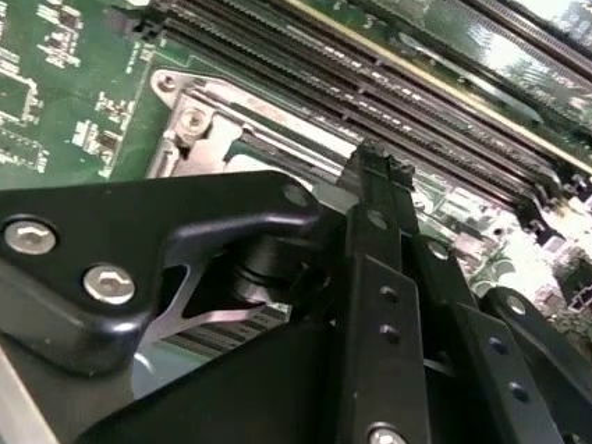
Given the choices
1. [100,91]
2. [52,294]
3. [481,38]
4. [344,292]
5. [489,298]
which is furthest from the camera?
[100,91]

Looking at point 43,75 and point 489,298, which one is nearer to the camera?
point 489,298

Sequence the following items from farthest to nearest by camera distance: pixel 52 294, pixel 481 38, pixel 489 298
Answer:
pixel 481 38, pixel 489 298, pixel 52 294

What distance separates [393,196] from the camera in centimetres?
13.4

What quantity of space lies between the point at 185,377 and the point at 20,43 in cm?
14.4

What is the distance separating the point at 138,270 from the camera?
78 mm

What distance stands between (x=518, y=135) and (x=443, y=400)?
0.367ft

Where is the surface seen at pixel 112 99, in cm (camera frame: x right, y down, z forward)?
(-5.9, -3.9, 18.1)

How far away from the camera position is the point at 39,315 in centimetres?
7.0

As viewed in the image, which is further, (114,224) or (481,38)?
(481,38)

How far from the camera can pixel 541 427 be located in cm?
7.4

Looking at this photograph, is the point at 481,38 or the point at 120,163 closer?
the point at 481,38

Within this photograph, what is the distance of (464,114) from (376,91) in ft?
0.094

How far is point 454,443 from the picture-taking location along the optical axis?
7.6cm

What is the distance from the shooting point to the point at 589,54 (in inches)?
6.03

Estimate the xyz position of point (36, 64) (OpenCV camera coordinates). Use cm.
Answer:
(-8.1, -4.9, 17.6)

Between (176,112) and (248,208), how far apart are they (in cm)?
8.5

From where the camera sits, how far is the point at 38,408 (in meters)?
0.067

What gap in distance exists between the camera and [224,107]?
0.175m

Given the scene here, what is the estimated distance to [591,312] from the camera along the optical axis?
20.5cm

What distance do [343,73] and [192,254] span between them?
91 mm

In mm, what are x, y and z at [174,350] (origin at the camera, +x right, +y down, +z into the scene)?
(-53, 56, 247)

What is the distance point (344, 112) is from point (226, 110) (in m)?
0.037
